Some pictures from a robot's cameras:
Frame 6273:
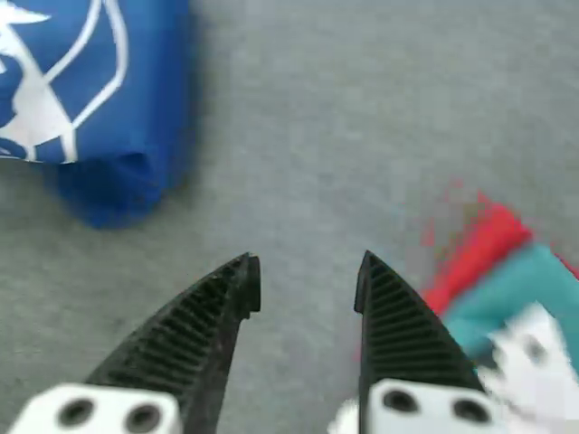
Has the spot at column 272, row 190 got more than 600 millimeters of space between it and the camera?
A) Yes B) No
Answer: B
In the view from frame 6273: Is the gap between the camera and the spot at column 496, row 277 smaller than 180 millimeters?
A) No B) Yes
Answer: A
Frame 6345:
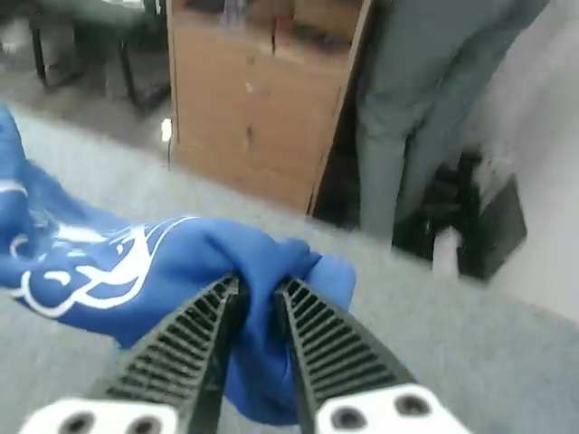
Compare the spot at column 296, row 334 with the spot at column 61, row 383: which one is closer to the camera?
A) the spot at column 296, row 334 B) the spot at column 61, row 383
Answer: A
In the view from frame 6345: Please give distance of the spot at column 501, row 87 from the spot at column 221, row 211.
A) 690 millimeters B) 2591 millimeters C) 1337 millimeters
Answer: C
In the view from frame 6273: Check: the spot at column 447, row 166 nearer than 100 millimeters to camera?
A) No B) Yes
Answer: A
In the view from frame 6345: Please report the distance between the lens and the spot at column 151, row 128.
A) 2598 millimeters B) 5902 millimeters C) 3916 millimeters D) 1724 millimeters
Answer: D
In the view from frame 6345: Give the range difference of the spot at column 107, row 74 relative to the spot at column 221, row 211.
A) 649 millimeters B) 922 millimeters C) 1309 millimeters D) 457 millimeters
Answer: C
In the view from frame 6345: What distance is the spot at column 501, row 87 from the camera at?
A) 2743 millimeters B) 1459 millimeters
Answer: B
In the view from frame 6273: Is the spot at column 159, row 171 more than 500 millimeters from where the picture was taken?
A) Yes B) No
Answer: B
